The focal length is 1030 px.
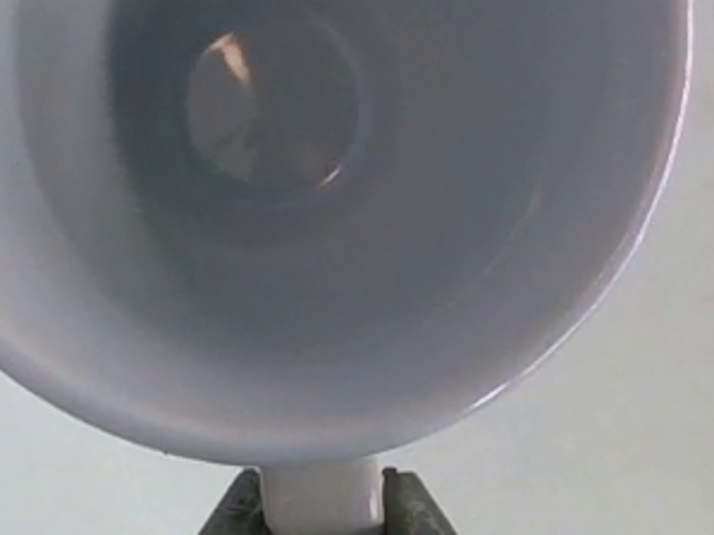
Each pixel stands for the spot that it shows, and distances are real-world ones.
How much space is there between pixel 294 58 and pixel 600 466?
0.700 feet

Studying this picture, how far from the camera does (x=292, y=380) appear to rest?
109 mm

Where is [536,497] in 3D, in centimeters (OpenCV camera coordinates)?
(5.3, 6.9, 30.2)

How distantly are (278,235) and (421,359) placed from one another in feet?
0.12

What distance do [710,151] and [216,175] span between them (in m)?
0.26

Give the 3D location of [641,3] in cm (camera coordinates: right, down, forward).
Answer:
(2.8, -2.5, 10.3)

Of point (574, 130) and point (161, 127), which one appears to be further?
point (161, 127)

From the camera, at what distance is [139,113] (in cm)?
13.4

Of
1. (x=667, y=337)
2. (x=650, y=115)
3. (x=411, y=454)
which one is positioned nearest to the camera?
(x=650, y=115)

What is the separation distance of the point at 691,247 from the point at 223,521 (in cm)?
25.9

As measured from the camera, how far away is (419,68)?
129mm

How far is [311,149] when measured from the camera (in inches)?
5.41

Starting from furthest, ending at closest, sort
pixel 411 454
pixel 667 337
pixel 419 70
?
pixel 667 337, pixel 411 454, pixel 419 70

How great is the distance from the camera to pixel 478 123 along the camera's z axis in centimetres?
12.0

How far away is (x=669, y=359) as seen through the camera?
0.33 metres

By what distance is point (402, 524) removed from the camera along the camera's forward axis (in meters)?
0.12

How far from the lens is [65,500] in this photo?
0.25 m

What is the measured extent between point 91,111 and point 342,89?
0.03 metres

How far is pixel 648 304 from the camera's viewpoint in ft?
1.09

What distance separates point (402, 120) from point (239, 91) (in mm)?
22

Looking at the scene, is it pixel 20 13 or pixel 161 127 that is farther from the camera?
pixel 161 127

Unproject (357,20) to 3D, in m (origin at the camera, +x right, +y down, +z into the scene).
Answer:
(0.000, -0.031, 0.135)

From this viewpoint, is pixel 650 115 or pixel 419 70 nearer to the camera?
pixel 650 115
